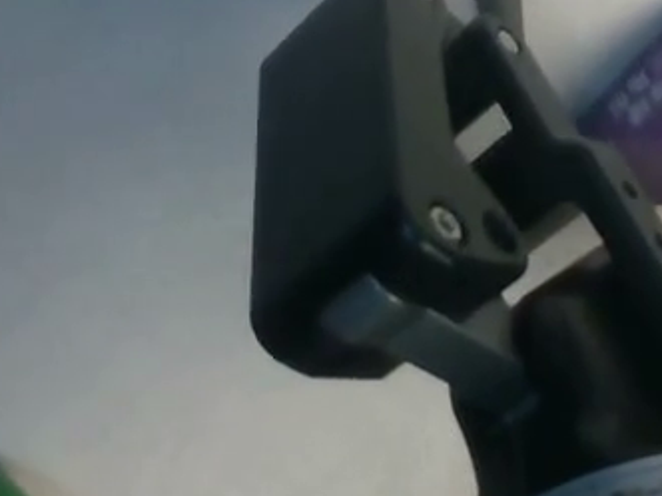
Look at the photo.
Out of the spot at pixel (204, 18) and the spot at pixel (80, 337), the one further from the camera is the spot at pixel (80, 337).
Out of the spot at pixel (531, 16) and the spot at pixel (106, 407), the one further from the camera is the spot at pixel (106, 407).
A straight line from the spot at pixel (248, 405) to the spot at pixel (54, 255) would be 6.7 cm long.
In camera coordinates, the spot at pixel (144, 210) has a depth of 28.0 cm.
